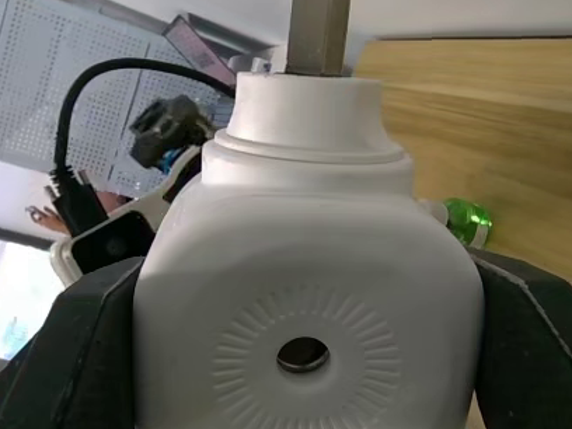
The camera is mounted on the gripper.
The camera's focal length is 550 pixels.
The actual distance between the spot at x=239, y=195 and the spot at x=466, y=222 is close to 38.2 centimetres.
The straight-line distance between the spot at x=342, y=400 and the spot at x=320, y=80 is 5.0 centimetres.
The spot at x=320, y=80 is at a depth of 8.3 centimetres.
